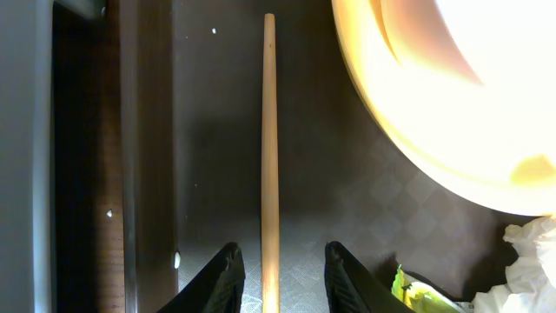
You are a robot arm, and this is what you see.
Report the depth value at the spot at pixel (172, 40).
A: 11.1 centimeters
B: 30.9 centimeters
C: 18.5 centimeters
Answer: A
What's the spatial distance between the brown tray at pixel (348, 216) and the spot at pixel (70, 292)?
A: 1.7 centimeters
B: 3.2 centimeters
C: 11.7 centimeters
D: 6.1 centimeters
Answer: C
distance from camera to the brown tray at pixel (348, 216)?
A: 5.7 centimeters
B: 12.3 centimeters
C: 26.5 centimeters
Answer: B
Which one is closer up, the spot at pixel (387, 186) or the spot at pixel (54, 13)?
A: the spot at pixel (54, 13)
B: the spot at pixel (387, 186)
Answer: A
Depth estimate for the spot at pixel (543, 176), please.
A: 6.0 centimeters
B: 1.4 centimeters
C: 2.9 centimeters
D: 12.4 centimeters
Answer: D
